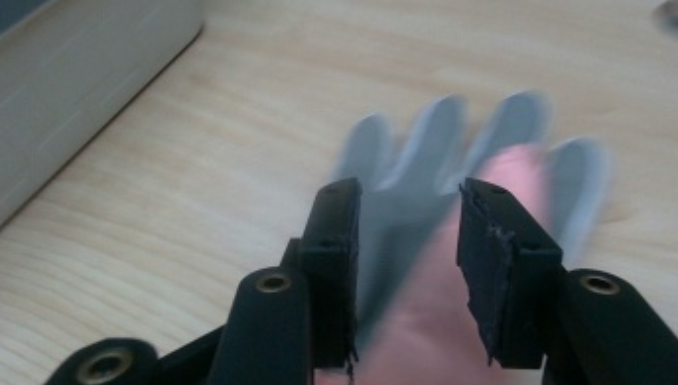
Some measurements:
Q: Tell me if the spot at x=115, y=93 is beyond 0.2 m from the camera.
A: Yes.
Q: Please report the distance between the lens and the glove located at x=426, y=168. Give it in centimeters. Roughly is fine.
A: Looks like 19 cm.
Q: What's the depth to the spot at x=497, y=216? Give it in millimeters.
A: Close to 84 mm.
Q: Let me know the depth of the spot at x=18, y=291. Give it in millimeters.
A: Close to 204 mm.
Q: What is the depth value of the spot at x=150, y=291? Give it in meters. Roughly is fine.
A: About 0.20 m.
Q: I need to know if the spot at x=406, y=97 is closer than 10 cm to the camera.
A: No.
